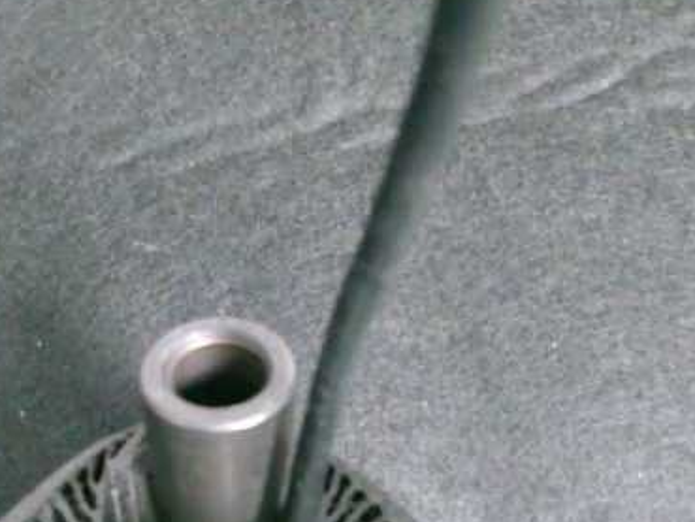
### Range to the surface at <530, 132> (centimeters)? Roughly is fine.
Roughly 20cm.

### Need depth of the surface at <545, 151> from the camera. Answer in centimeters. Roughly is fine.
Approximately 20cm.

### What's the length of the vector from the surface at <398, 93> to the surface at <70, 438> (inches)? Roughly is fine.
It comes to 4in.

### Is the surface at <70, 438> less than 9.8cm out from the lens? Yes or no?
No

